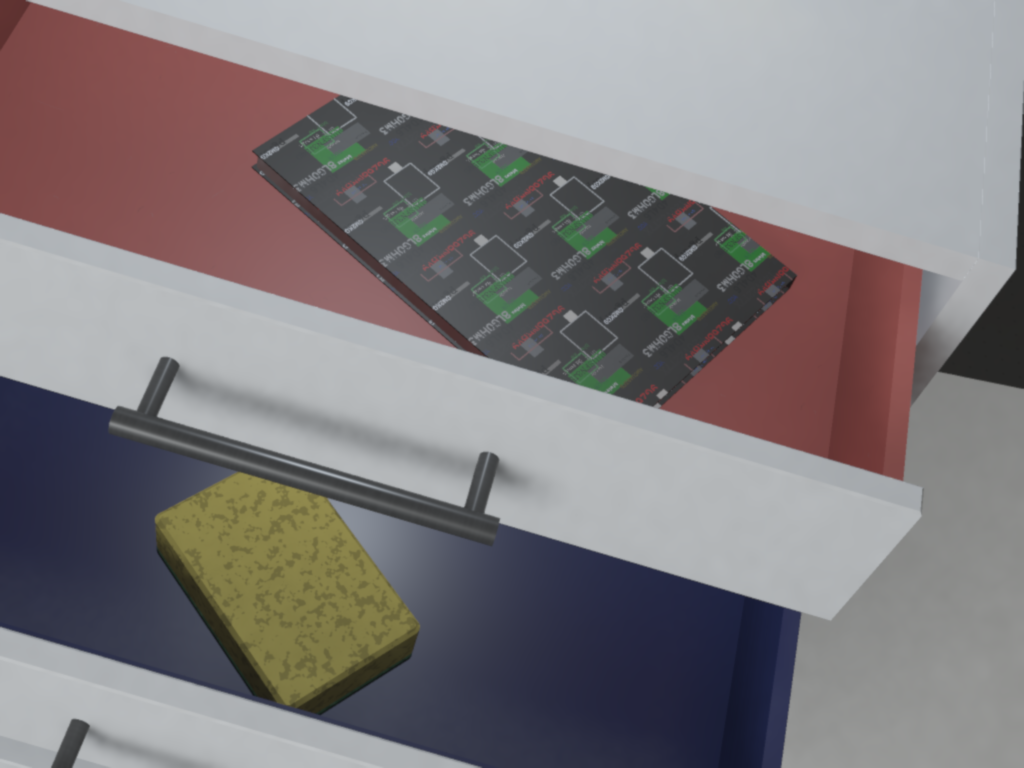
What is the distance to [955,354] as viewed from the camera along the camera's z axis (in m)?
2.306

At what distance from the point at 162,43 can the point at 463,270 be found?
0.631 ft

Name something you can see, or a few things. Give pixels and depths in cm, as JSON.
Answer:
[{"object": "sponge", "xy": [285, 591], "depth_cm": 65.0}]

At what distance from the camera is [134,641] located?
0.661m

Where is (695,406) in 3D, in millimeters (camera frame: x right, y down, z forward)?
(80, 10, 647)

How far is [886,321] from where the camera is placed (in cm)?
61.4

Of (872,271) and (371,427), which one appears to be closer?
(371,427)

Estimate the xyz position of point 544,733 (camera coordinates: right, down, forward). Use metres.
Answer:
(0.015, 0.158, 0.672)

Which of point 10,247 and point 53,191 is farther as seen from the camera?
point 53,191

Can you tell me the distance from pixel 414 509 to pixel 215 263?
0.171 m

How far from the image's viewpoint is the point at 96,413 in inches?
28.33

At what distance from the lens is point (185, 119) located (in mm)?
684

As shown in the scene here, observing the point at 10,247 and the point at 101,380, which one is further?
the point at 101,380

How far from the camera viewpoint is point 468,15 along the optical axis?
59.8 centimetres

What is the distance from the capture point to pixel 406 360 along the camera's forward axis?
52.3cm

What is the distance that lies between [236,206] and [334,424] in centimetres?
14.4

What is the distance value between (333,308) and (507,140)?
0.377ft

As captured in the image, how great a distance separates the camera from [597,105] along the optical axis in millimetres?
583
